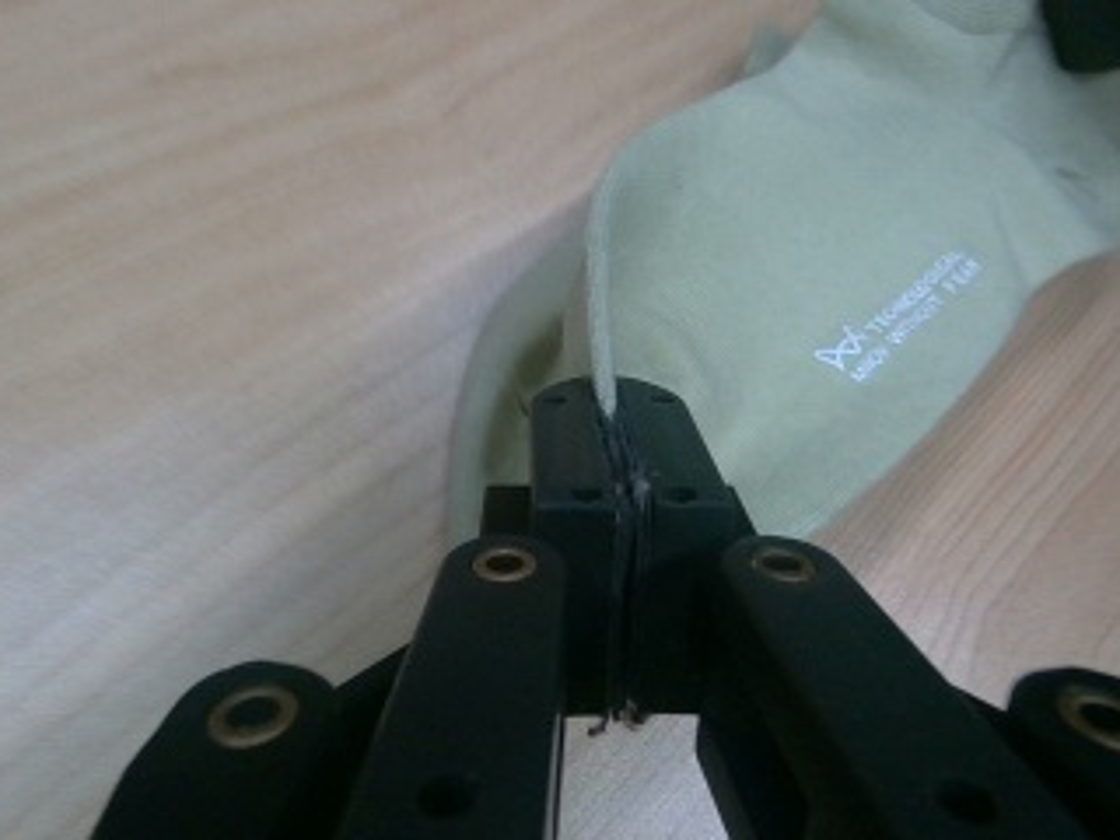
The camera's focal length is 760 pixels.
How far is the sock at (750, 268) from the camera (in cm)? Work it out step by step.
True size ≈ 7.6 cm
Endpoints: (631, 147), (918, 439)
Size in the image = √((918 − 631)² + (439 − 147)²) = 409 px
Depth = focal length × true size ÷ size in the image = 760 × 7.6 ÷ 409 = 14.1 cm
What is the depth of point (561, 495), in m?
0.08
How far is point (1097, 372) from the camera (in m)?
0.19
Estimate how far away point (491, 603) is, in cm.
6.8
